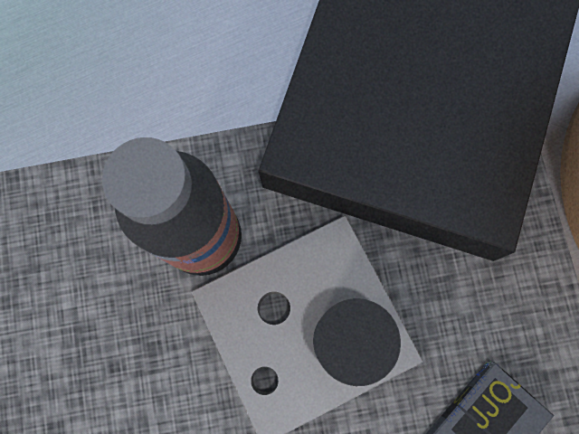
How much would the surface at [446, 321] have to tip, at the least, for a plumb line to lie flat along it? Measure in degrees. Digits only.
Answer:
90
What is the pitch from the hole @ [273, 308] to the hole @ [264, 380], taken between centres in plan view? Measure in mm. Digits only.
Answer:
37
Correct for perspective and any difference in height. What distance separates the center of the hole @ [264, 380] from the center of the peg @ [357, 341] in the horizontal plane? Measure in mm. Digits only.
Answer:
48
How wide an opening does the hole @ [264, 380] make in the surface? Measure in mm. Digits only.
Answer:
14
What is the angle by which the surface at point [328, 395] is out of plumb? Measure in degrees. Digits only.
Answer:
90
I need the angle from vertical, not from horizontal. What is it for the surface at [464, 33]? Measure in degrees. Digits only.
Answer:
90
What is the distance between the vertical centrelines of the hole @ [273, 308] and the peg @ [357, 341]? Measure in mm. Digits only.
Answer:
43
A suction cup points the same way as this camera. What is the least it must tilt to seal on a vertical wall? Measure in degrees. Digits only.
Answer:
78
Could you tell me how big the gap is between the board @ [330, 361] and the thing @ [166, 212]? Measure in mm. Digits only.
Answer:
5
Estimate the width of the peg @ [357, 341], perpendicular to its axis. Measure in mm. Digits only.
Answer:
38
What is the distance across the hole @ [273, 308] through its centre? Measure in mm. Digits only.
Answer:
17
